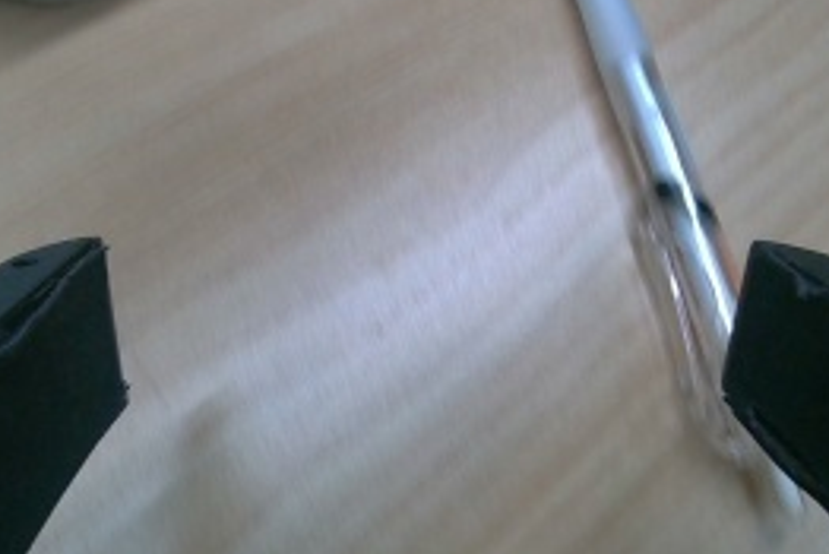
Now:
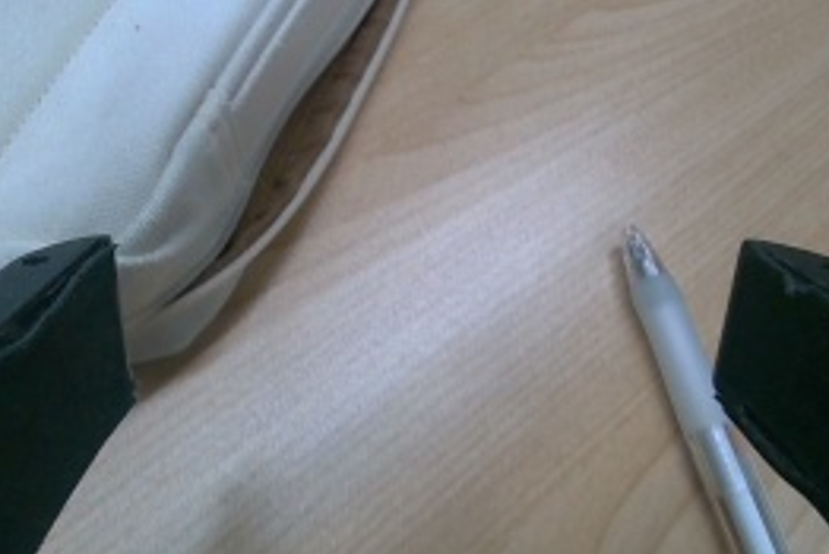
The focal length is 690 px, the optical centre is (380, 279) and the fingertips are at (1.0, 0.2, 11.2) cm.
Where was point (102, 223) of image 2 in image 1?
out of view
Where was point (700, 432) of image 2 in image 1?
[617, 67]
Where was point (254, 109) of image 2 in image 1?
out of view
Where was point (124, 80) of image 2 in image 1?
out of view
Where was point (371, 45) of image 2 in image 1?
out of view
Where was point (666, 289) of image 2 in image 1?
out of view
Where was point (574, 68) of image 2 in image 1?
out of view
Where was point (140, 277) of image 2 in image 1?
out of view
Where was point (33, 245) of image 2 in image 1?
out of view
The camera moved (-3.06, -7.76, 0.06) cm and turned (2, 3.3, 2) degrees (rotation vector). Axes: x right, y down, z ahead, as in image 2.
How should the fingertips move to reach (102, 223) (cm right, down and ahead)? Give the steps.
In image 1: out of view, so can't triangulate
Depth by eye: about 13.1 cm
Right of the camera = (x - centre x) * depth / focal length = (102 - 380) * 13.1 / 690 = -5.3 cm
Down from the camera = (y - centre y) * depth / focal length = (223 - 279) * 13.1 / 690 = -1.1 cm
From the fingertips = (right, down, depth) - fingertips = (-5.3, -1.1, 13.1) - (1.0, 0.2, 11.2) = (-6.3, -1.3, 1.9) cm
Would closing now pinch that exact spot? no
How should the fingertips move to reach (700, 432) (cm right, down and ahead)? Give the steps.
In image 1: (617, 67)
Lens distortion: small
With the camera's turn undone = (617, 67) rotated by (-2, -3.3, -2) degrees = (564, 89)
Parallax in y = 89 - 432 = -343 px
Pixels from centre = 89 - 279 = -190 px
Depth = (focal length * move down - pixels from centre * move ahead) / parallax = (690 * (-7.76) - (-190) * 0.06) / (-343) = (-5354.4 - (-11.4)) / (-343) = -5343 / (-343) = 15.6 cm
Right of the camera = (x - centre x) * depth / focal length = (700 - 380) * 15.6 / 690 = 7.2 cm
Down from the camera = (y - centre y) * depth / focal length = (432 - 279) * 15.6 / 690 = 3.5 cm
From the fingertips = (right, down, depth) - fingertips = (7.2, 3.5, 15.6) - (1.0, 0.2, 11.2) = (6.2, 3.3, 4.4) cm
Would closing now pinch that exact spot? no
